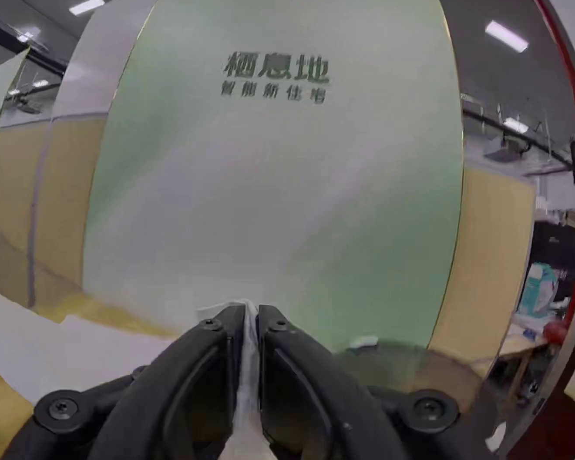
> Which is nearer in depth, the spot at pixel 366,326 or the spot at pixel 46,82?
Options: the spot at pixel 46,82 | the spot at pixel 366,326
the spot at pixel 366,326
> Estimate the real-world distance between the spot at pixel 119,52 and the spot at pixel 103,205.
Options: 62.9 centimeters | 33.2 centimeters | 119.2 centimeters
62.9 centimeters
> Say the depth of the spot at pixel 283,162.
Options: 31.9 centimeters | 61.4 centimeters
61.4 centimeters
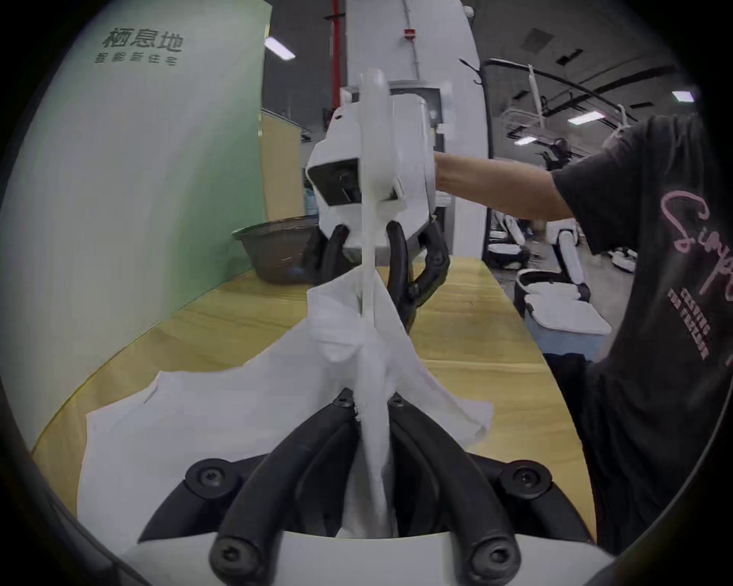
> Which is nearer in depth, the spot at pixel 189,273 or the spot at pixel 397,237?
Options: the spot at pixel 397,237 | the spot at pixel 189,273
the spot at pixel 397,237
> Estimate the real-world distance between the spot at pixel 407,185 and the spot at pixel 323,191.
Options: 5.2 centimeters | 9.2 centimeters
5.2 centimeters
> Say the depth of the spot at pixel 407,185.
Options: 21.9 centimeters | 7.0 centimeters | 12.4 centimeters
12.4 centimeters
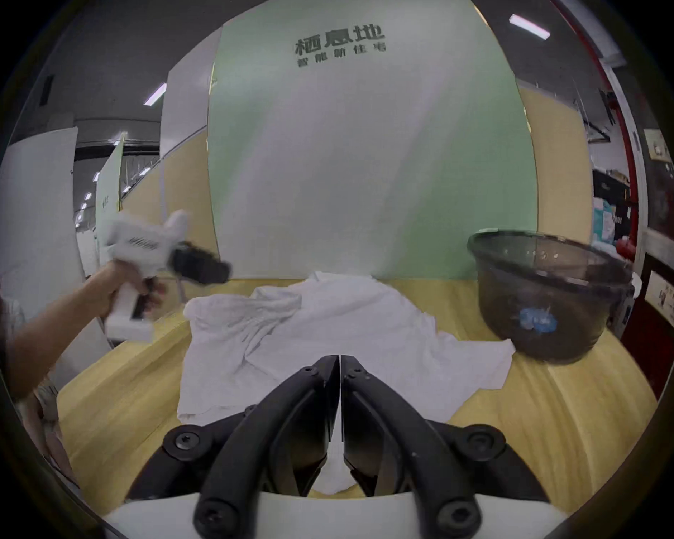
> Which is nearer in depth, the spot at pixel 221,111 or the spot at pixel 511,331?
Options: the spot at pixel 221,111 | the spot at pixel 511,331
the spot at pixel 511,331
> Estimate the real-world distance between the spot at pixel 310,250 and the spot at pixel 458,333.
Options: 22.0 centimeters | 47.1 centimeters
47.1 centimeters
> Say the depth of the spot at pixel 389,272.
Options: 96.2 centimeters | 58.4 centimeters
58.4 centimeters
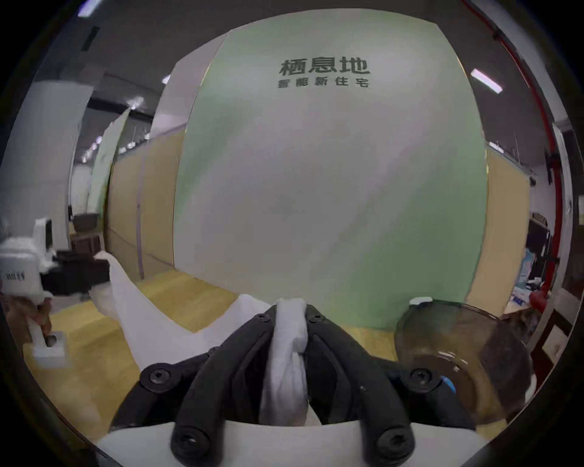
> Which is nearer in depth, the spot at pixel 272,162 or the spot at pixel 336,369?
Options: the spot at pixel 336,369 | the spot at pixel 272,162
the spot at pixel 336,369
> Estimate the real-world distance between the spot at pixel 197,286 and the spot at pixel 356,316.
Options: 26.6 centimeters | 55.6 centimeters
55.6 centimeters
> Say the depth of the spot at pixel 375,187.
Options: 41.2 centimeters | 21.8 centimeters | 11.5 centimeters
41.2 centimeters
